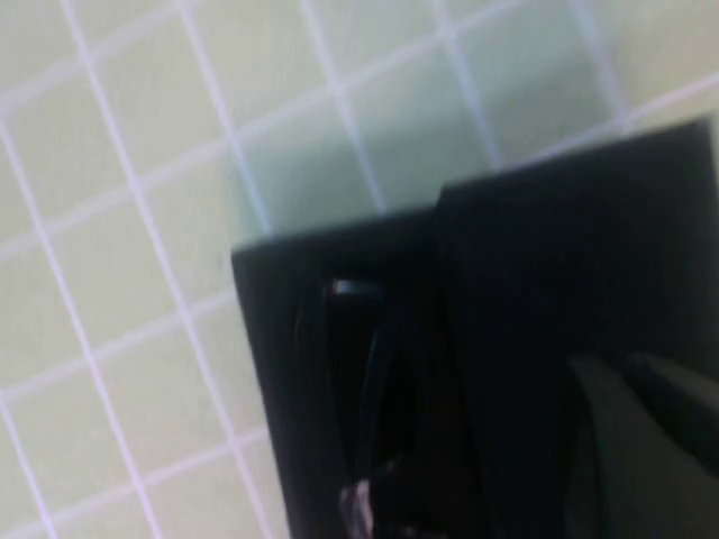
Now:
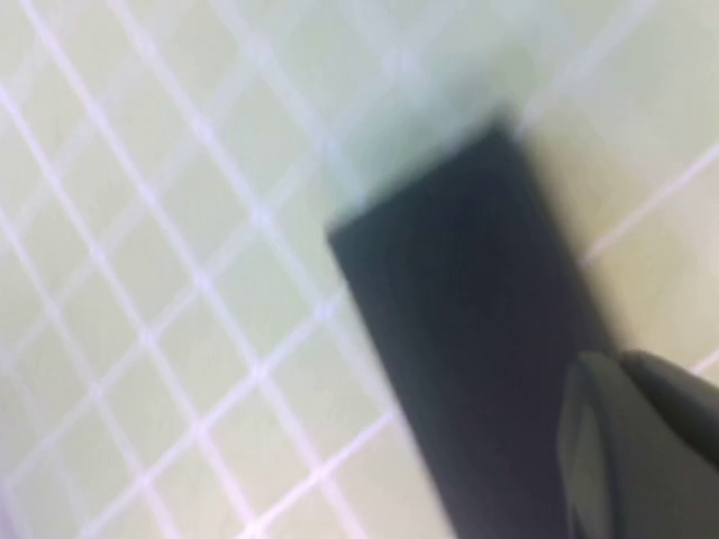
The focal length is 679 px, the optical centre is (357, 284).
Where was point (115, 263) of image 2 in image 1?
out of view
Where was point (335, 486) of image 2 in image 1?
[145, 499]
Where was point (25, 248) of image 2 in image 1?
out of view
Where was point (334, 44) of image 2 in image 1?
[274, 22]
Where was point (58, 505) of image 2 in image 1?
out of view
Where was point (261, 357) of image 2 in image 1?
[93, 340]
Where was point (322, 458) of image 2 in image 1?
[138, 467]
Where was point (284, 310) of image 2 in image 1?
[136, 297]
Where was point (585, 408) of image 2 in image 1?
on the gripper
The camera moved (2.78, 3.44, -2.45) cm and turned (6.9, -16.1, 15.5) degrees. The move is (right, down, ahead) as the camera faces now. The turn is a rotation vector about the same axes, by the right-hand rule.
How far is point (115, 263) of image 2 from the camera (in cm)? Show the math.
Match in image 1: out of view, so can't triangulate
Depth by eye ≈ 30.6 cm
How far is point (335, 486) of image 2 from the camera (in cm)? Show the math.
Match in image 1: (145, 499)
Lens distortion: small
With the camera's turn undone = (145, 499) rotated by (-6.9, 16.1, -15.5) degrees = (411, 608)
Disparity in y = 608 - 486 = 122 px
Pixels from centre = 608 - 284 = 324 px
Depth = (focal length * move down - pixels from centre * move ahead) / disparity = (679 * 3.44 - 324 * (-2.45)) / 122 = (2335.76 - (-793.8)) / 122 = 3129.56 / 122 = 25.7 cm
